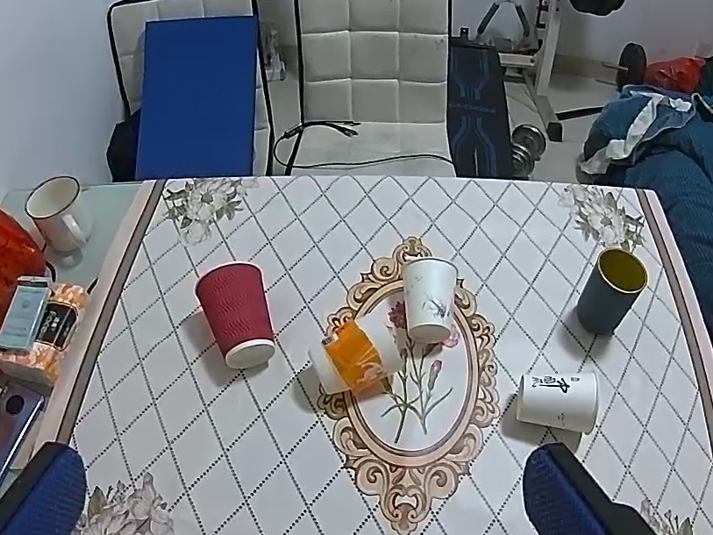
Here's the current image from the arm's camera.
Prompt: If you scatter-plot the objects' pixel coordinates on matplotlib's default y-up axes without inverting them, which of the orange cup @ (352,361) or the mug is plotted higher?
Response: the orange cup

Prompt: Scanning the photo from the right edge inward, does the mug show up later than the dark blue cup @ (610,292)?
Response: yes

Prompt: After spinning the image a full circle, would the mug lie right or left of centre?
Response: left

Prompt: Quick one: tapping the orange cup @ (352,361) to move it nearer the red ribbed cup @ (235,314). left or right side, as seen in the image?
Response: right

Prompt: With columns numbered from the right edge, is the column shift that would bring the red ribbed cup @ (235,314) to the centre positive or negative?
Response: negative

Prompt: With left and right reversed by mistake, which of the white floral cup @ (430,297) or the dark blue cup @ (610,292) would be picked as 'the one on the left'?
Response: the dark blue cup

